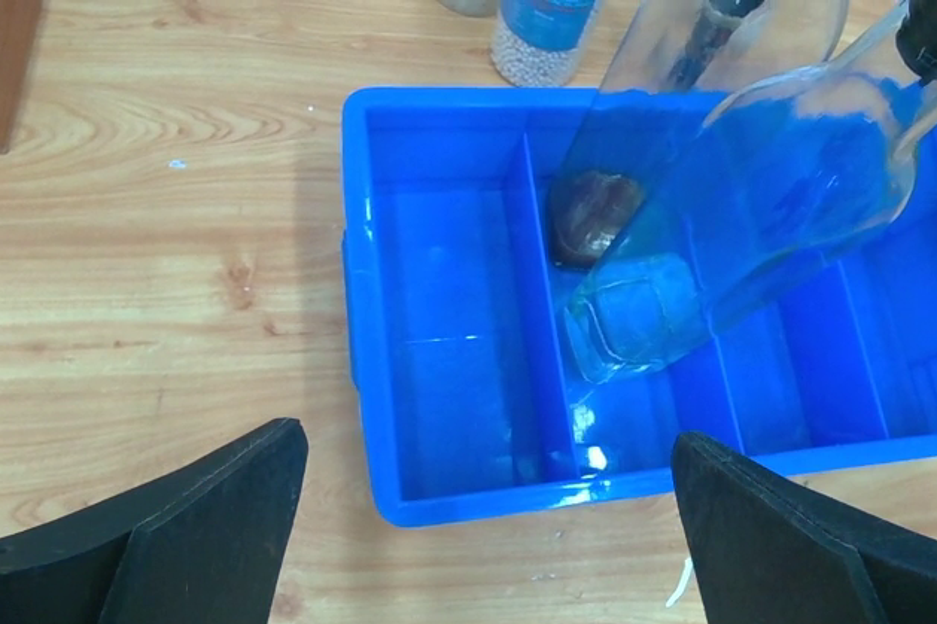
> Tell me how much farther the gripper must advance to line up with the blue divided bin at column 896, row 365. In millimeters, please.
181
> Looking at the image, is the blue divided bin situated on the gripper's left or right?
right
